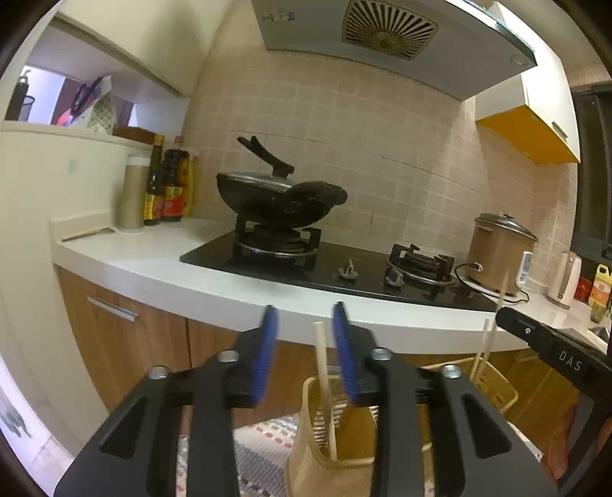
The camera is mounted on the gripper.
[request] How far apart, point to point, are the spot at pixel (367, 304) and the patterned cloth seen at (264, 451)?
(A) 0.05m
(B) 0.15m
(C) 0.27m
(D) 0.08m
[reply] C
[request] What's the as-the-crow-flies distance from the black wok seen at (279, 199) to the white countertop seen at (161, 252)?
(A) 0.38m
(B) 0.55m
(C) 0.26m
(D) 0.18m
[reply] C
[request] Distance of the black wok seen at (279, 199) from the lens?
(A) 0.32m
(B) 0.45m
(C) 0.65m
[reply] B
